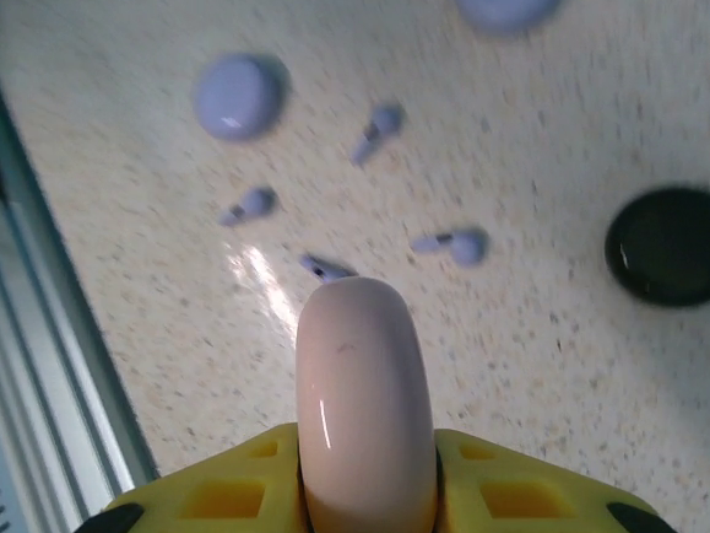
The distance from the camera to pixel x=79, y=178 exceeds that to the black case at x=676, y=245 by 14.4 centimetres.
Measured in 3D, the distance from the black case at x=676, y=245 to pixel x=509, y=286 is 6.7 centimetres.
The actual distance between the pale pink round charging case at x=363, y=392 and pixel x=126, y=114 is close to 31.3 centimetres.
